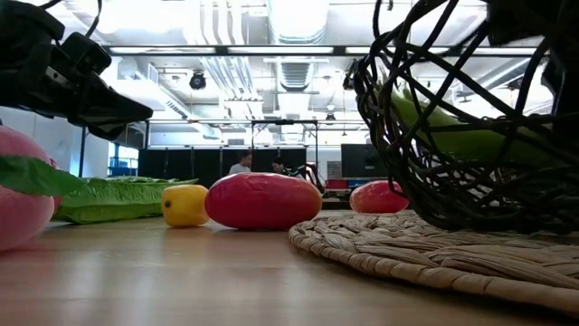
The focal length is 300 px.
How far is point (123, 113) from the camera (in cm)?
38.0
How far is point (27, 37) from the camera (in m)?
0.376
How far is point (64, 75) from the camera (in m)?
0.366
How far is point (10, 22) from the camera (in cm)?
36.9
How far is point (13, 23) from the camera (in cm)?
36.9
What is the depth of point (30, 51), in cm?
30.2
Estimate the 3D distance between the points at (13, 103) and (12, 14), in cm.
11.2
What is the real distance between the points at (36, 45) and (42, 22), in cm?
12.2
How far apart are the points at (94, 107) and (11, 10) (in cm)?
15.8
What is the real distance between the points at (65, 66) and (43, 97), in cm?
8.0
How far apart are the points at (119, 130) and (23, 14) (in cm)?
18.2
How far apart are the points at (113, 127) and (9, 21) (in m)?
0.173
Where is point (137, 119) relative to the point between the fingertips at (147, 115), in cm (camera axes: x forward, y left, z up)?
-0.6, 1.0, -0.6
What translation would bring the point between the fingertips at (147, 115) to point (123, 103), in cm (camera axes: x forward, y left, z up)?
-1.2, 2.5, 1.3
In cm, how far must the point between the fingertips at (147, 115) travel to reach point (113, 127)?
5.2
